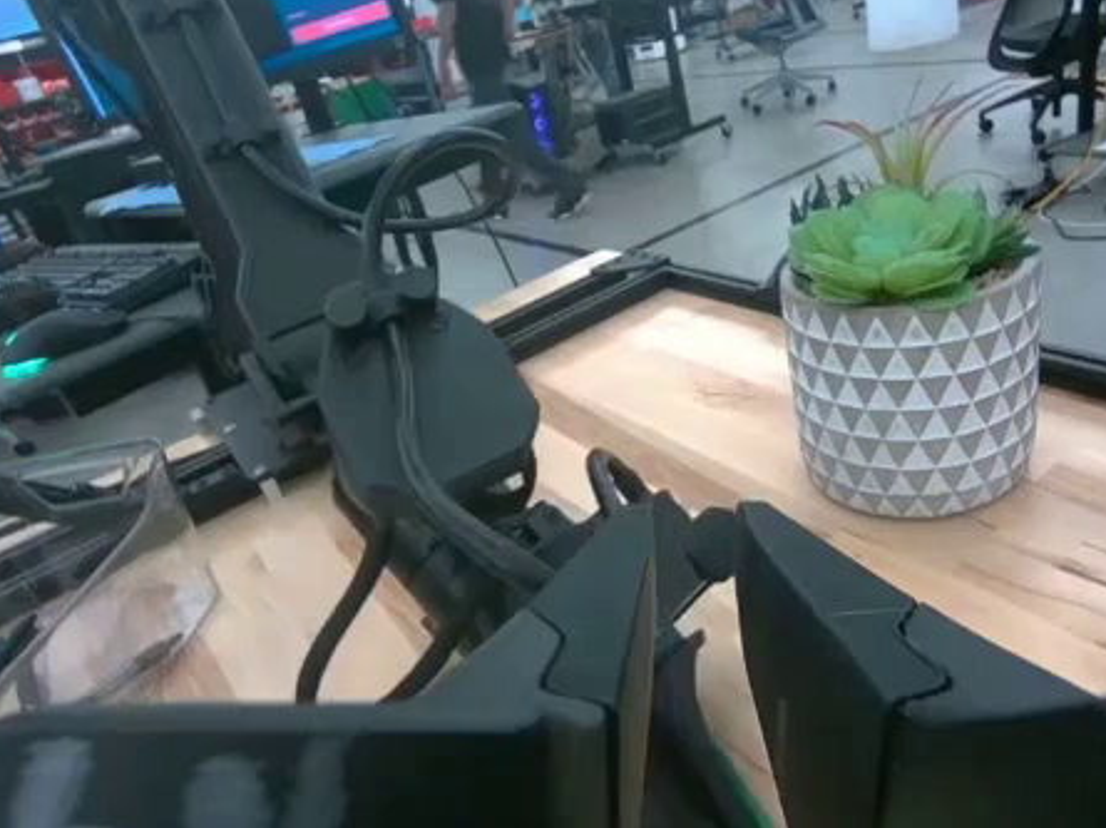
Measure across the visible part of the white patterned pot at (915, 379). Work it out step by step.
Physical size ~ 12.2 cm
Opposite edges: (797, 398), (1038, 383)
Size in the image = sqrt((1038 - 797)**2 + (398 - 383)**2) = 241 px
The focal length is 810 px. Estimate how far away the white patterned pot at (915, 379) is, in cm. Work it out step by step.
Depth = focal length * physical size / size in the image = 810 * 12.2 / 241 = 41.0 cm
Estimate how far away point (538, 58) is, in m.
4.94
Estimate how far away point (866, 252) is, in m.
0.39
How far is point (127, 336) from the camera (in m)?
0.87
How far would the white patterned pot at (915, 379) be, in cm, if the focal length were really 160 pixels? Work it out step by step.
Depth = focal length * physical size / size in the image = 160 * 12.2 / 241 = 8.1 cm
